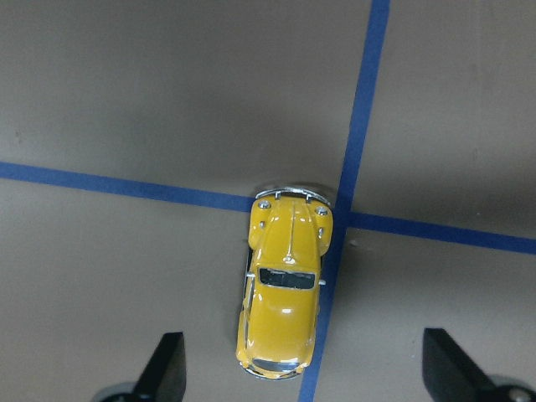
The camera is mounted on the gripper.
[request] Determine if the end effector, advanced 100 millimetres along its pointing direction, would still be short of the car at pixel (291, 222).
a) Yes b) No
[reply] b) No
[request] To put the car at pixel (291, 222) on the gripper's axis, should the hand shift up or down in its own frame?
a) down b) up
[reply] b) up
